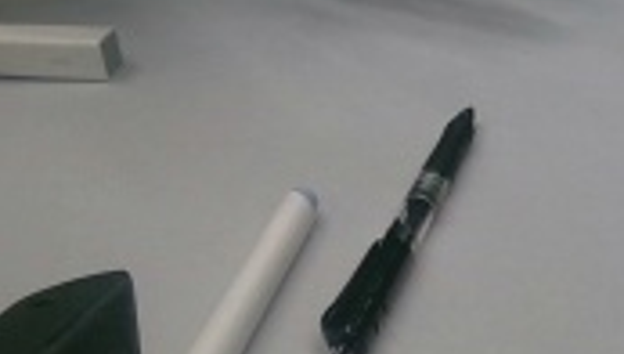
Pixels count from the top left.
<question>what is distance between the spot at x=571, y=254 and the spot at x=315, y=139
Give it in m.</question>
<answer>Roughly 0.119 meters.</answer>
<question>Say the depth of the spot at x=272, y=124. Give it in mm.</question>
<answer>The spot at x=272, y=124 sits about 332 millimeters away.</answer>
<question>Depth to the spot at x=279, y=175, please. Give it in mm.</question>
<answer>Estimated at 297 millimeters.</answer>
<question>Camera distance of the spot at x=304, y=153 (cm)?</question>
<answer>It's 30.9 centimeters away.</answer>
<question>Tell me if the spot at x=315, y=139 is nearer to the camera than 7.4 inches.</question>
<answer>Nope</answer>
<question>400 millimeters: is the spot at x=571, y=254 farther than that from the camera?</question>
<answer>Nope</answer>
